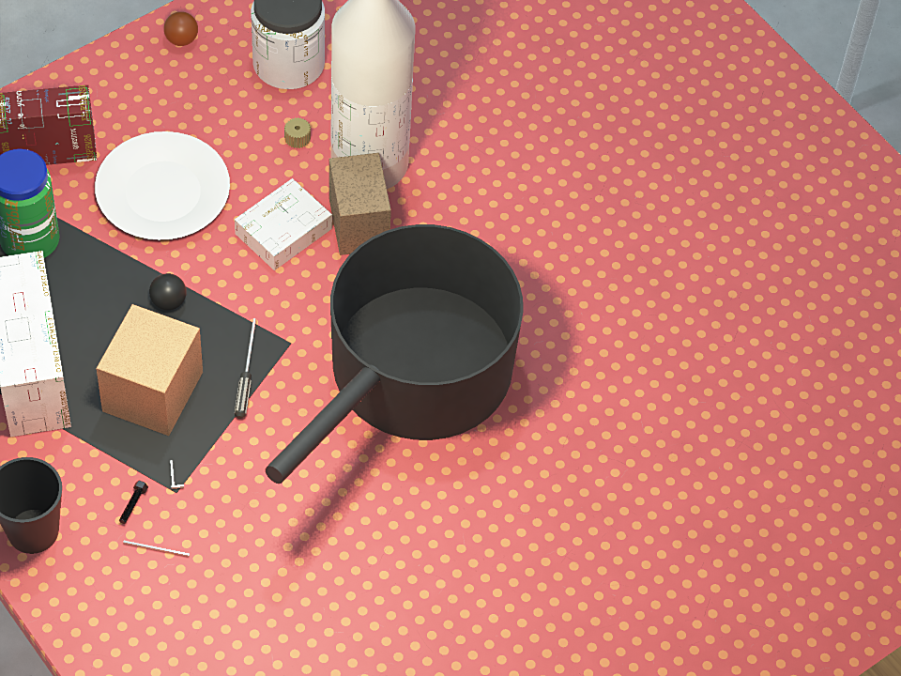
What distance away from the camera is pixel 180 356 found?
2.50 meters

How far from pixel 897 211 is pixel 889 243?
4.7cm

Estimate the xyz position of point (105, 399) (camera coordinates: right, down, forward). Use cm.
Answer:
(-35.9, 6.4, 253.9)

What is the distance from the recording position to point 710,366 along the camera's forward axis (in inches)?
103.57

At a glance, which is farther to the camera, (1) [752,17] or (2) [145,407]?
(1) [752,17]

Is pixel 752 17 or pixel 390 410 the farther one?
pixel 752 17

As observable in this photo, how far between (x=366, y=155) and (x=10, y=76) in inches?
50.31

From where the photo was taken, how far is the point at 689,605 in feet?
8.12

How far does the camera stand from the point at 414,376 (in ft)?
8.54

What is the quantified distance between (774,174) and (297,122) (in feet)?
1.79

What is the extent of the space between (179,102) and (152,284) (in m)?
0.28

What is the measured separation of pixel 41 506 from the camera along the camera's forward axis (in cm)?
248.9

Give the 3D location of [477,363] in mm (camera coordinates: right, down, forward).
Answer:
(29, 28, 2615)

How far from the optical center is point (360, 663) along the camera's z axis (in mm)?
2422

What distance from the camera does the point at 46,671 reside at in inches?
127.72

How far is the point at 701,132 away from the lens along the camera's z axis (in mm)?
2803
